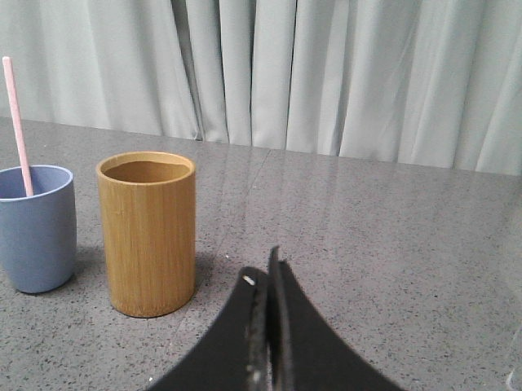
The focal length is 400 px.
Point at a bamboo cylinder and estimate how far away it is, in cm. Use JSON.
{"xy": [145, 187], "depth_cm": 31.2}
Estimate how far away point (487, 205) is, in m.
0.63
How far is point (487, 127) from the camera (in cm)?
74.0
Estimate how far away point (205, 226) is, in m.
0.52
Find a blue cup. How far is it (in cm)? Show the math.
Position in the image: (37, 223)
Edges: (38, 165), (38, 292)
Span in pixels = 292 − 165 = 127 px
Actual span ≈ 12.0 cm
Distance = focal length × actual span ÷ span in pixels = 400 × 12.0 ÷ 127 = 37.8 cm
